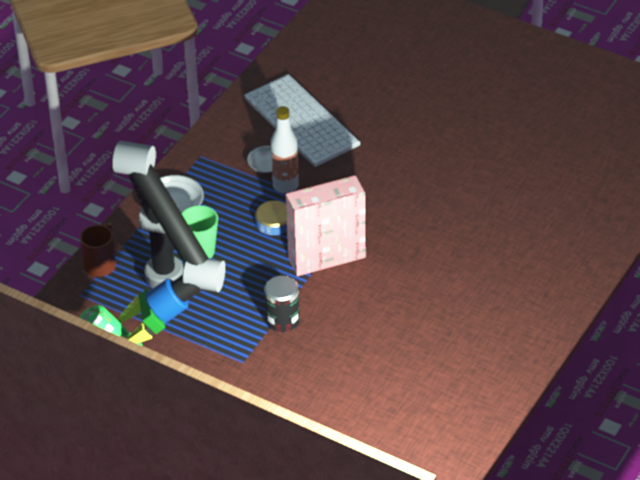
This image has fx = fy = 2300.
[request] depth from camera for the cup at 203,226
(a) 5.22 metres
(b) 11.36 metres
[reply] (a) 5.22 metres
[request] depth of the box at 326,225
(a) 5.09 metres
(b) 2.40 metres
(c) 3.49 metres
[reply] (a) 5.09 metres
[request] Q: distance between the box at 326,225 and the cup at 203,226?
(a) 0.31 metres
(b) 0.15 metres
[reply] (a) 0.31 metres
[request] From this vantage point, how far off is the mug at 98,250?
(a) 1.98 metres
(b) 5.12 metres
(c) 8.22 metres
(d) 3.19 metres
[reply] (b) 5.12 metres
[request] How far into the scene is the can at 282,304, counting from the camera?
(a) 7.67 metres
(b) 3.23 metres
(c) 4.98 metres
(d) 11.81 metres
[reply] (c) 4.98 metres
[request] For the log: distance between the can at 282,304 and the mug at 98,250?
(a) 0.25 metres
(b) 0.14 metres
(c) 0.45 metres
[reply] (c) 0.45 metres
